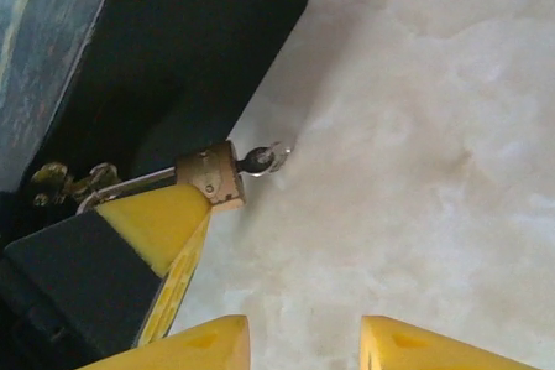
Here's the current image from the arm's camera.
If you had to move the small brass padlock at (214, 173) by hand to line it up with the gripper, which sideways direction in the image would you move it?
Right
The location of the dark painted box at (55, 40): how do I move the silvery key at (267, 155) there, using the camera's left/right, up/down and forward/back? (Unit: mm)
81 millimeters left, 45 millimeters up, 26 millimeters back
To reach the dark painted box at (55, 40) in this image, which way should the small brass padlock at (214, 173) go vertically?
Up
